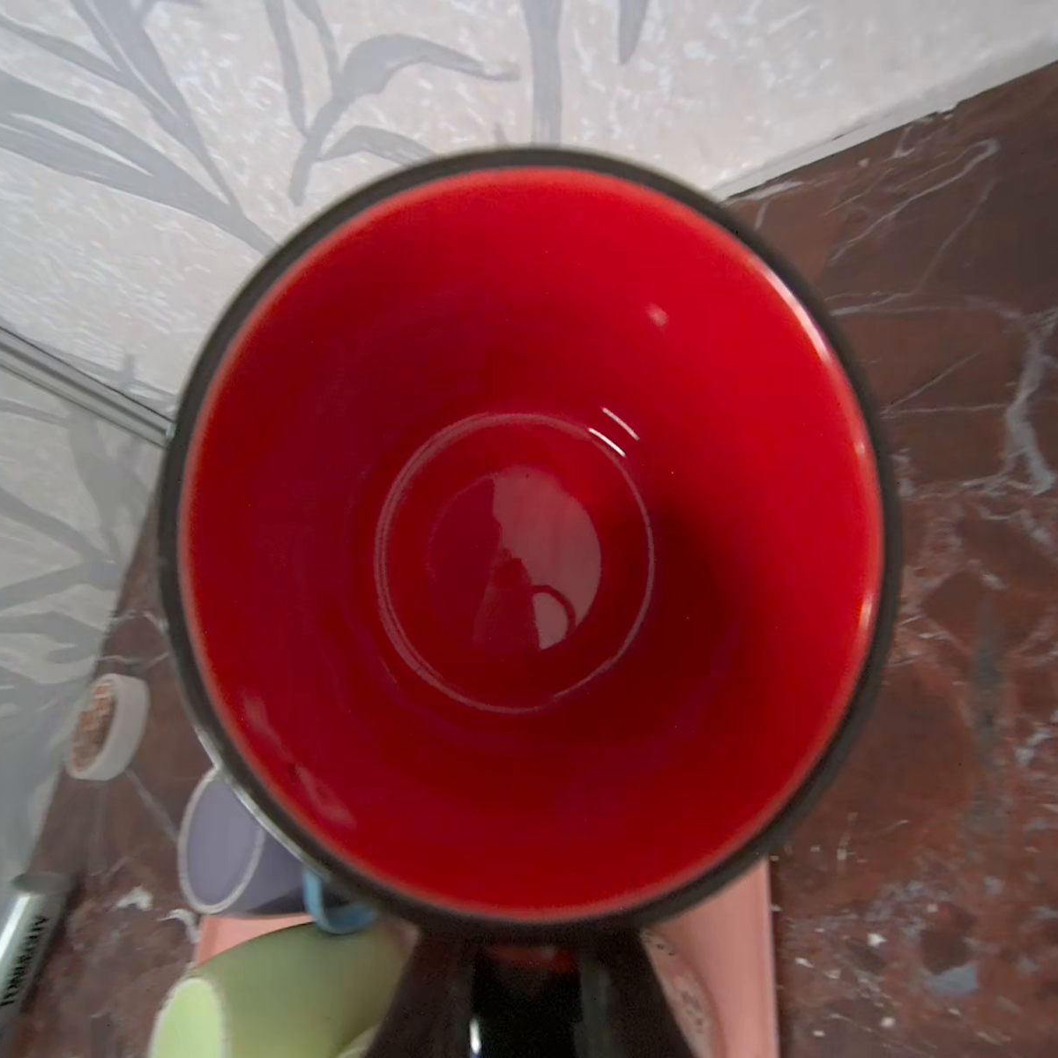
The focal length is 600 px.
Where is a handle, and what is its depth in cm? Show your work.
Position in the image: (473, 1004)
Edges: (396, 994), (663, 994)
Size in the image = 663 - 396 = 267 px
Actual size ≈ 2.8 cm
Distance = focal length * actual size / size in the image = 600 * 2.8 / 267 = 6.3 cm
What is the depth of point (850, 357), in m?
0.070
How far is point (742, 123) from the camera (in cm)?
39.7
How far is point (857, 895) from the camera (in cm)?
24.2
